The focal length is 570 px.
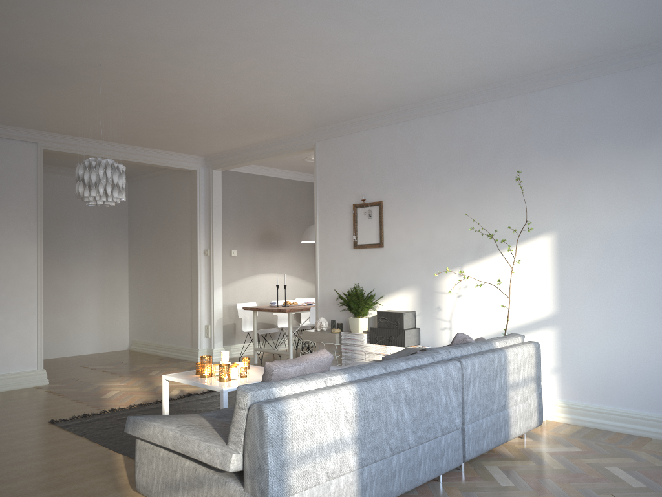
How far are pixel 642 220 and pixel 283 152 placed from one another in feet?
13.2

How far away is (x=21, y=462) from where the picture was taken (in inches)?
147

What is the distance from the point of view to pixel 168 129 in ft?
20.7

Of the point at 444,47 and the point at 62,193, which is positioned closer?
the point at 444,47

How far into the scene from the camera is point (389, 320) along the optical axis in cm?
548

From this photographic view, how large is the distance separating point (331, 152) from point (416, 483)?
409cm

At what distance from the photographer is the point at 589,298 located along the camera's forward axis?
4.41 metres

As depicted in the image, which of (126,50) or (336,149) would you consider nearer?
(126,50)

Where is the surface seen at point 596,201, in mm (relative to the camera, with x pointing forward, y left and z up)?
(4382, -2029, 428)

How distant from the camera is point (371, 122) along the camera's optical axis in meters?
5.86

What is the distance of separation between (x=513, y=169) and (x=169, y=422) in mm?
3473

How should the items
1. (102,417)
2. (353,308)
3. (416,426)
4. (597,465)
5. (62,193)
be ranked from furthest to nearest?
(62,193), (353,308), (102,417), (597,465), (416,426)

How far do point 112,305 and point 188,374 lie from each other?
550 centimetres

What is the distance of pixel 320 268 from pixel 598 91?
327cm

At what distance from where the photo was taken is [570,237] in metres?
4.51

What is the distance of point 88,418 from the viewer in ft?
15.8

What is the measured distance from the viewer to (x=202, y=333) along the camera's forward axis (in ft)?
25.7

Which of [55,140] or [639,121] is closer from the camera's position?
[639,121]

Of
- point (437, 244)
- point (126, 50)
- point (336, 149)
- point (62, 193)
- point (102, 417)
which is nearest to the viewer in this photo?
point (126, 50)

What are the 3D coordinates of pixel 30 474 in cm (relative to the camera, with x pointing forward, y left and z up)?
(351, 184, -132)

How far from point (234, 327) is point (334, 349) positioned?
8.02 feet

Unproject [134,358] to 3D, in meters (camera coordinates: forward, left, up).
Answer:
(8.16, 2.79, -1.44)

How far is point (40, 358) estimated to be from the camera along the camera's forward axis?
6.30 m
